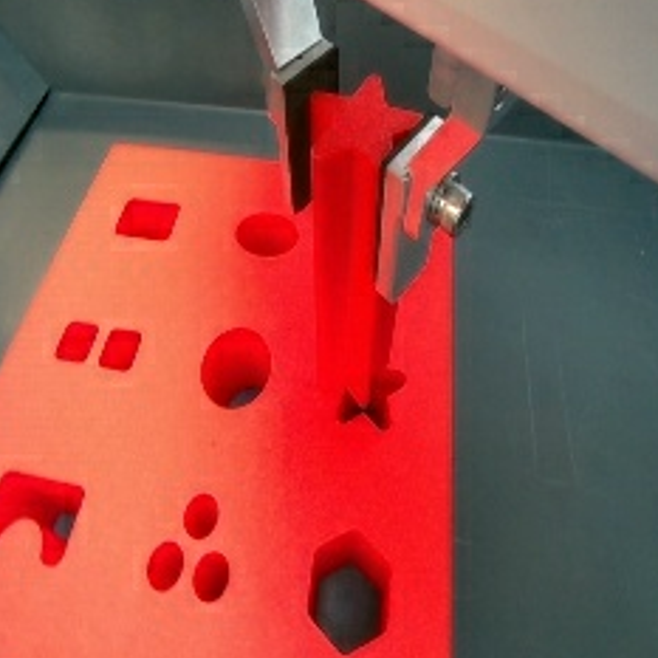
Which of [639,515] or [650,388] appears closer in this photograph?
[639,515]

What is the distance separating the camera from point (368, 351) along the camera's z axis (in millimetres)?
162

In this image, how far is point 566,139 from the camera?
365mm

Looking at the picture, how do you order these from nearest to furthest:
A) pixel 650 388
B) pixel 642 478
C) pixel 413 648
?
pixel 413 648
pixel 642 478
pixel 650 388

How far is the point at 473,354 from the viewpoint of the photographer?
28.2cm

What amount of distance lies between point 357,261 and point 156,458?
0.12 metres

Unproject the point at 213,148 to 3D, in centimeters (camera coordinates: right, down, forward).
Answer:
(-9.8, -11.5, 37.1)

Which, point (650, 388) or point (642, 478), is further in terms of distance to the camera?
point (650, 388)

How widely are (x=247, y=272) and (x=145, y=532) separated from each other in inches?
4.42

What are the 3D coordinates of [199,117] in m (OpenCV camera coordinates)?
(-0.116, -0.142, 0.390)

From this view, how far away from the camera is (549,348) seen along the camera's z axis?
283 mm

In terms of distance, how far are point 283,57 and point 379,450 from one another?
132 millimetres

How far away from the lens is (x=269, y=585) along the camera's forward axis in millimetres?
180

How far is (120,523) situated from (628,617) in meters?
0.24

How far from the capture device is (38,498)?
21.2cm

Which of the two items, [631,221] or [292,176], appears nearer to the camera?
[292,176]

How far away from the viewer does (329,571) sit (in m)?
0.22

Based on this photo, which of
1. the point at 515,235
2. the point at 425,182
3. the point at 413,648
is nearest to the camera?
the point at 425,182

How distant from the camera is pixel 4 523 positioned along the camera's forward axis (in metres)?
0.20

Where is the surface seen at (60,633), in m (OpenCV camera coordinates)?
(-0.105, 0.090, 0.173)

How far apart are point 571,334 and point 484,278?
0.203ft

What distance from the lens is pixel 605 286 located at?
30.4 centimetres

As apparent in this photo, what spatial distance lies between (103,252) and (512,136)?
1.055ft
